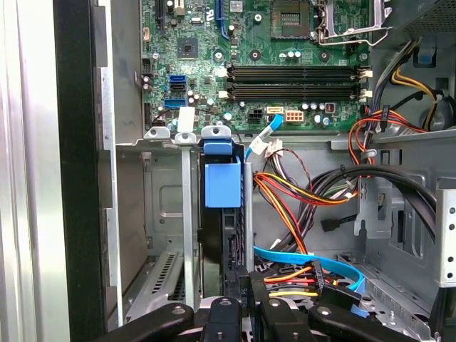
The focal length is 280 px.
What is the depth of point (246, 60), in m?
0.301
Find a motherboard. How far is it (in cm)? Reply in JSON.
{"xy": [246, 62], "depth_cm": 30.1}
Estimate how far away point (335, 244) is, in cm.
33.4
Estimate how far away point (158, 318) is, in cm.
9.8
